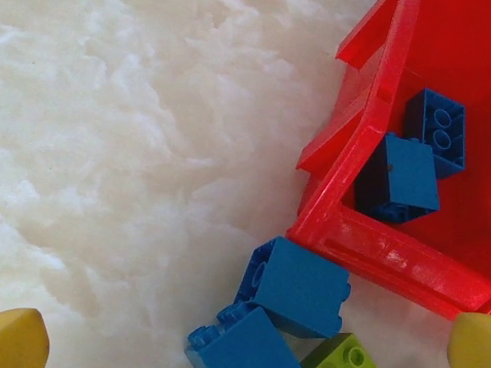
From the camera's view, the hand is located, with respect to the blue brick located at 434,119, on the left.
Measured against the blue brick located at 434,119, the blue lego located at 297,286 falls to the left in the image.
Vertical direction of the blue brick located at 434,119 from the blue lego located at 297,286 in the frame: up
